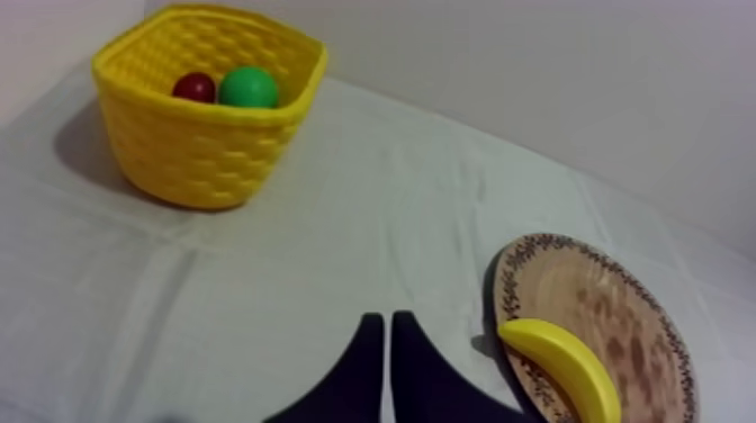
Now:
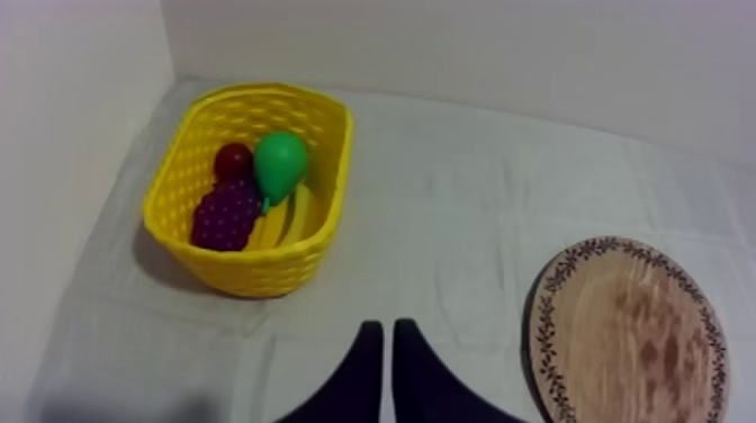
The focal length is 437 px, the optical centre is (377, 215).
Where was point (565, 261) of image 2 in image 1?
[524, 245]
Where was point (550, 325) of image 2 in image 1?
[514, 298]
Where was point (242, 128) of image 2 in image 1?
[206, 57]
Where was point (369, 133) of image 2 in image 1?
[326, 107]
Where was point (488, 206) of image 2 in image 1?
[443, 187]
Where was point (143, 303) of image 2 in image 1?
[48, 191]
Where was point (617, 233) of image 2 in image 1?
[571, 236]
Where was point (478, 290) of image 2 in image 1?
[434, 254]
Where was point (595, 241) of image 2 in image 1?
[552, 236]
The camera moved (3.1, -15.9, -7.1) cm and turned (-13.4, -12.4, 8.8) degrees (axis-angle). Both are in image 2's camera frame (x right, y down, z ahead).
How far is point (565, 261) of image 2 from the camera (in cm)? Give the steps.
In image 1: (524, 245)
Lens distortion: too large to triangulate
Depth by eye ≈ 49.1 cm
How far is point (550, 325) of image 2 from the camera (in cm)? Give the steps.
In image 1: (514, 298)
Lens distortion: too large to triangulate
Depth by eye ≈ 44.1 cm
